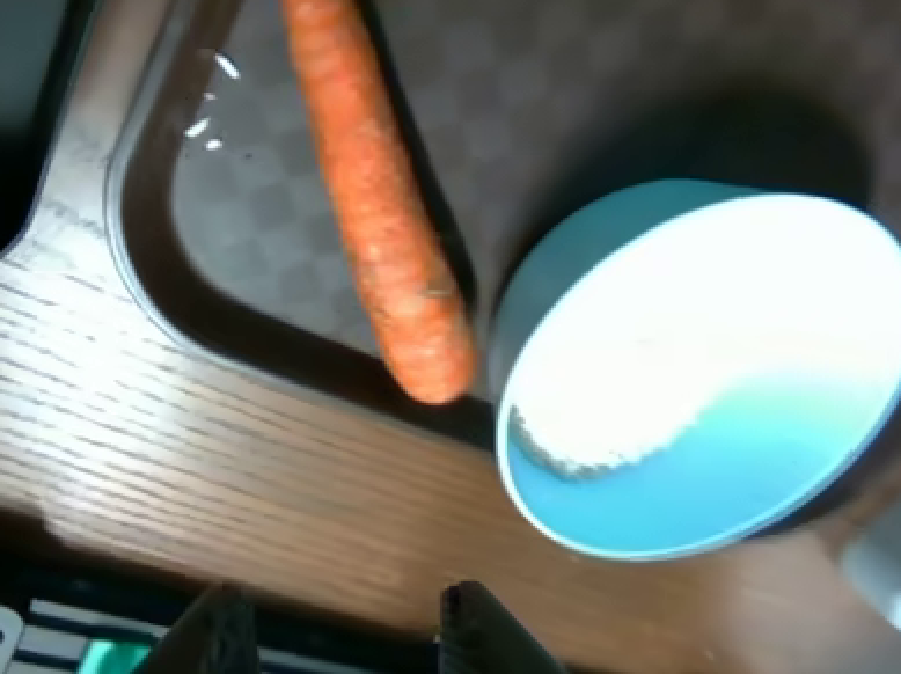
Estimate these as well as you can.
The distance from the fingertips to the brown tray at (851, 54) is 220 mm.
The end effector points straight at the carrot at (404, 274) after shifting 17 mm to the right and 5 mm up.
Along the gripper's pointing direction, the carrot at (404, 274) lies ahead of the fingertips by 116 mm.
